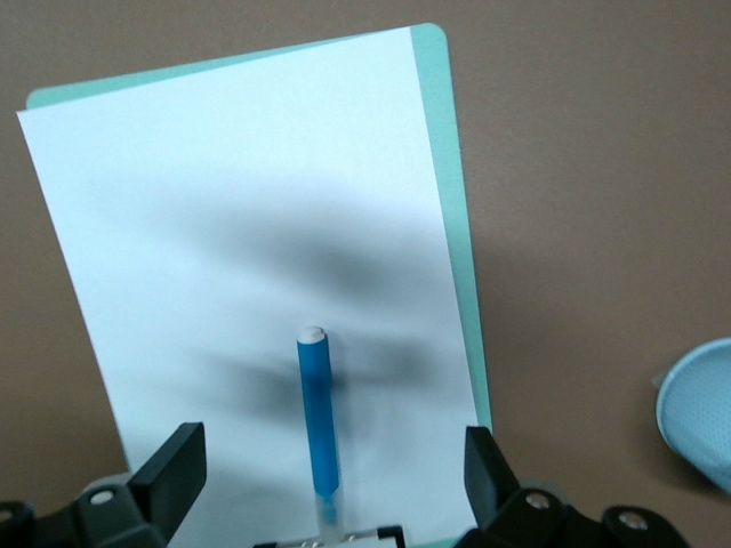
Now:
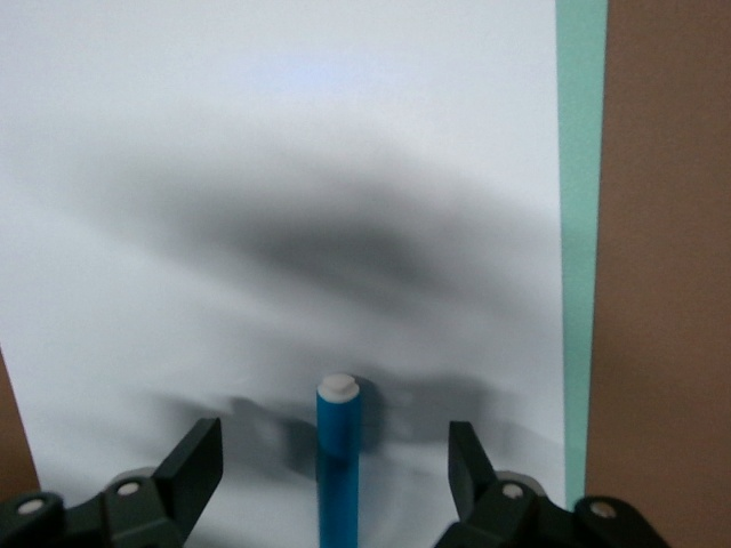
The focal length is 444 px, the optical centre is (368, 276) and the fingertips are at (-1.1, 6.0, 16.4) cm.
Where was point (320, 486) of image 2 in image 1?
[306, 405]
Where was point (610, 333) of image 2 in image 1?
[488, 286]
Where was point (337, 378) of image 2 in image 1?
[309, 329]
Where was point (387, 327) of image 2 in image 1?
[342, 293]
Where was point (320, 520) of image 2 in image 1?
[308, 434]
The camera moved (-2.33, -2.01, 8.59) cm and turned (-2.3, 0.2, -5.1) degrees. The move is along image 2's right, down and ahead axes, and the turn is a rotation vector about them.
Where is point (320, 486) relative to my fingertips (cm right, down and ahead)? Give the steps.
Same point in image 1: (306, 405)
Lens distortion: small
Without the rotation = (306, 405) rotated by (2.3, -0.2, 5.1) degrees = (295, 380)
Disparity in y = 380 − 486 = -106 px
Pixels from centre = 380 − 276 = 104 px
Depth = (focal length × move down − pixels from centre × move ahead) / disparity = (444 × (-2.01) − 104 × 8.59) / (-106) = (-892.44 − 893.36) / (-106) = -1785.8 / (-106) = 16.8 cm
Right of the camera ≈ -1.8 cm
Down from the camera ≈ 8.1 cm
Offset = (right, down, depth) − fingertips = (-1.8, 8.1, 16.8) − (-1.1, 6.0, 16.4) = (-0.7, 2.1, 0.4) cm
Would closing now pinch that exact spot? no
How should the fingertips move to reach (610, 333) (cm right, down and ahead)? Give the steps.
Same point in image 1: (488, 286)
Lens distortion: small
Without the rotation = (488, 286) rotated by (2.3, -0.2, 5.1) degrees = (486, 279)
Disparity in x = 486 − 610 = -124 px
Pixels from centre = 486 − 368 = 118 px
Depth = (focal length × move right − pixels from centre × move ahead) / disparity = (444 × (-2.33) − 118 × 8.59) / (-124) = (-1034.52 − 1013.62) / (-124) = -2048.14 / (-124) = 16.5 cm
Right of the camera = (x − centre x) × depth / focal length = (610 − 368) × 16.5 / 444 = 9.0 cm
Down from the camera = (y − centre y) × depth / focal length = (333 − 276) × 16.5 / 444 = 2.1 cm
Offset = (right, down, depth) − fingertips = (9.0, 2.1, 16.5) − (-1.1, 6.0, 16.4) = (10.1, -3.9, 0.1) cm
Would closing now pinch that exact spot? no
